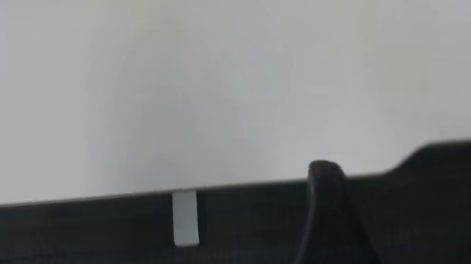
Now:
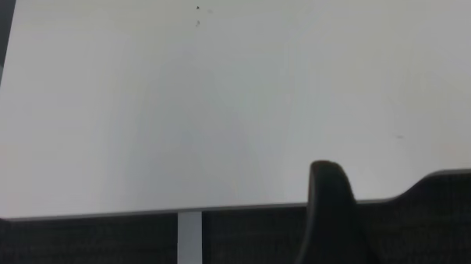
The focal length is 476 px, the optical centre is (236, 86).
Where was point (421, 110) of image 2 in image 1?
[414, 81]
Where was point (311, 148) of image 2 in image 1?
[304, 124]
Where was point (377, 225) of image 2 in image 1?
[370, 186]
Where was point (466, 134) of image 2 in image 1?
[460, 104]
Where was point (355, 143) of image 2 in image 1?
[349, 118]
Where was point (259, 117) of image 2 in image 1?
[251, 94]
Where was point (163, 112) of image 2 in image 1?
[153, 93]
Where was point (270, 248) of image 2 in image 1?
[266, 212]
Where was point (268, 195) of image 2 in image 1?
[263, 173]
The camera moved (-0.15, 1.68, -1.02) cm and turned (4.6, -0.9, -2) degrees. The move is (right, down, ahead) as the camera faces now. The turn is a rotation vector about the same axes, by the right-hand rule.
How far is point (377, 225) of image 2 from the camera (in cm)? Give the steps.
Same point in image 1: (370, 186)
Lens distortion: small
Corrected for the turn = (370, 186) rotated by (-4.6, 0.9, 2) degrees = (377, 232)
Parallax in y = 232 − 225 = 7 px, too small to triangulate
Depth by eye ≈ 119.6 cm
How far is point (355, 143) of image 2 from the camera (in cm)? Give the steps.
Same point in image 1: (349, 118)
Lens distortion: small
Corrected for the turn = (349, 118) rotated by (-4.6, 0.9, 2) degrees = (356, 161)
Parallax in y = 161 − 143 = 18 px
Pixels from centre = 161 − 86 = 75 px
Depth = (focal length × move down − pixels from centre × move ahead) / parallax = (476 × 1.68 − 75 × (-1.02)) / 18 = (799.68 − (-76.5)) / 18 = 876.18 / 18 = 48.7 cm
